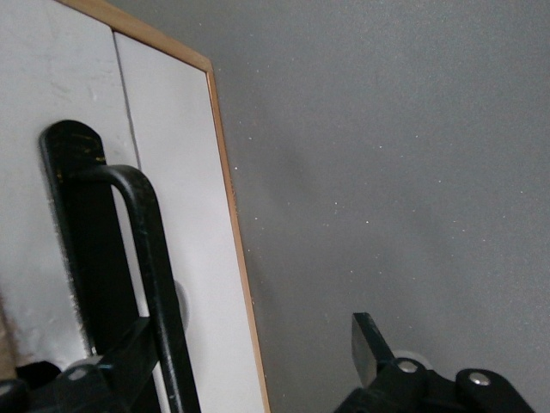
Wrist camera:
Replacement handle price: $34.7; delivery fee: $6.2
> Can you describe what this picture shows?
A black gripper is close to a black handle mounted on a white panel with a wood-coloured edge, with a speckled grey surface beside it.
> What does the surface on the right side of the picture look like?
Plain grey with small light specks
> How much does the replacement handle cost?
The replacement handle costs $34.7.
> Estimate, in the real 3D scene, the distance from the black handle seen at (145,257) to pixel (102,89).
9.0 centimetres.
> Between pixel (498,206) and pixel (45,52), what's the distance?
28.2 centimetres.
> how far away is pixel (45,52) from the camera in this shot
13.6 centimetres.
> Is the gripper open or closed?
Open
